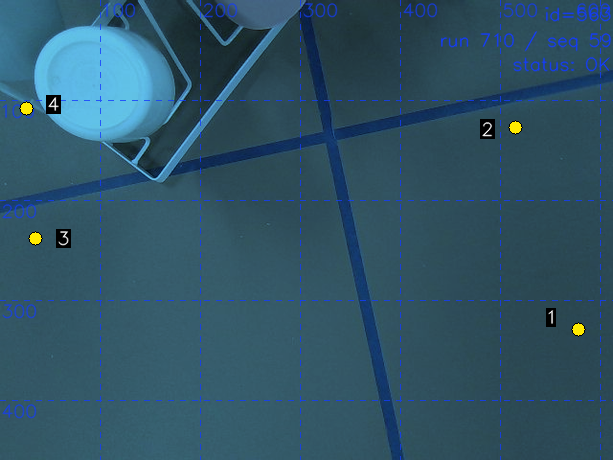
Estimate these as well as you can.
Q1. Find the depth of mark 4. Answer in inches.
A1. Roughly 15.6 in

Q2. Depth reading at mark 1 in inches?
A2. Roughly 14.6 in

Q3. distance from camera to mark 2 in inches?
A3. Roughly 14.8 in

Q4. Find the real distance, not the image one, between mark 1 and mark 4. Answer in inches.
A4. Roughly 20.2 in

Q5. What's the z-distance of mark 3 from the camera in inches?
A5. Roughly 15.4 in

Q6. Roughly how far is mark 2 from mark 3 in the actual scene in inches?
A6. Roughly 16.8 in

